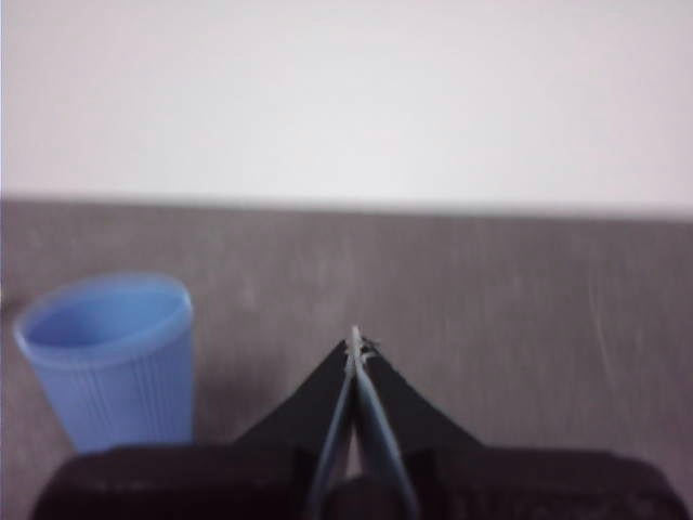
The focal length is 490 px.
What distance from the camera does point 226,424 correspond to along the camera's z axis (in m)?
0.341

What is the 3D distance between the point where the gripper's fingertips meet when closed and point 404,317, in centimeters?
33.9

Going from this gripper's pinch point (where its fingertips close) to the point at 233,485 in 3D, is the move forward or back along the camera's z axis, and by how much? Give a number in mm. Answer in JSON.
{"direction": "back", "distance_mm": 81}

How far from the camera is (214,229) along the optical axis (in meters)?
0.713

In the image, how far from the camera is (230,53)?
2.270ft

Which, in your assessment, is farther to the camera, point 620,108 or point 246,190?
point 246,190

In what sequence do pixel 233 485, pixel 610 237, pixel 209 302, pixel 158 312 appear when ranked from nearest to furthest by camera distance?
pixel 233 485 < pixel 158 312 < pixel 209 302 < pixel 610 237

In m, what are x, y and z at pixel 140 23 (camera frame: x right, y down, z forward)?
(-0.301, -0.330, 0.687)

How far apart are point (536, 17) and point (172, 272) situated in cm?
55.3

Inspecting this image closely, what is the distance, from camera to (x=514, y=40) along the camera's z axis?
2.100 feet

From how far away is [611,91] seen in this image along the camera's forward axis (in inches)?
25.65

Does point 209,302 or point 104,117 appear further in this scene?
point 104,117

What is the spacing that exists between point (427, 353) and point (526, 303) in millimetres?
138

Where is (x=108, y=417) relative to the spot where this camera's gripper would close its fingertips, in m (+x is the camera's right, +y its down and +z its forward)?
(-0.119, 0.051, 0.104)

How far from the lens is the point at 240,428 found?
336 millimetres

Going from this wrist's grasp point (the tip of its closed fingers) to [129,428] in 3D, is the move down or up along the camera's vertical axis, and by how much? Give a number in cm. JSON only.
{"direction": "down", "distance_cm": 5.9}

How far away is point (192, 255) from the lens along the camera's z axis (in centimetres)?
62.1

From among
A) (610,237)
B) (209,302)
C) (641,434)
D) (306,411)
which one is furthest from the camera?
(610,237)

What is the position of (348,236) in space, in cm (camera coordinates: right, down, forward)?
(-1.0, -3.0, 67.3)

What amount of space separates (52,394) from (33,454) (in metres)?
0.127

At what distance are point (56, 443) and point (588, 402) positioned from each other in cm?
36.9

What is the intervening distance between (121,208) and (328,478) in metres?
0.831

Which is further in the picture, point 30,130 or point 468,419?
point 30,130

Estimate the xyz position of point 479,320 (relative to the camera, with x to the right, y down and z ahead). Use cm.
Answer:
(11.7, 5.8, 46.2)

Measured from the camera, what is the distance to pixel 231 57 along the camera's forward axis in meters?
0.694

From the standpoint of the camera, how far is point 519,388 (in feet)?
1.213
